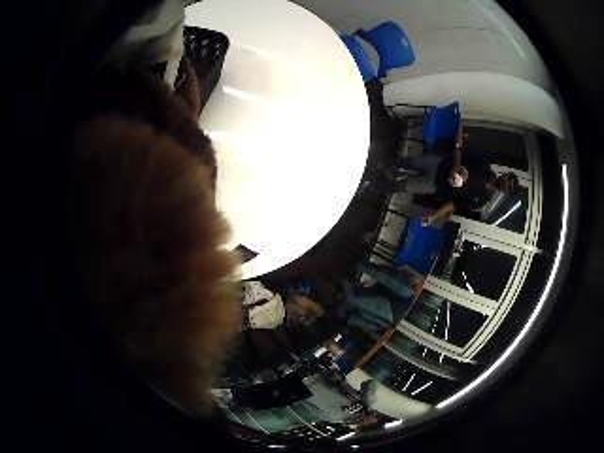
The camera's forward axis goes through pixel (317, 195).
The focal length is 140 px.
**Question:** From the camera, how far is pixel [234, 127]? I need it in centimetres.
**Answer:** Estimated at 31.8 centimeters.

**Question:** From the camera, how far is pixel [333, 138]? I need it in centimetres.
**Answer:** Estimated at 50.5 centimeters.

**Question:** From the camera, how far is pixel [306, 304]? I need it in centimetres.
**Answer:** Estimated at 100.3 centimeters.

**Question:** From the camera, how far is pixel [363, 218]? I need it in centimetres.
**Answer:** Estimated at 201.4 centimeters.

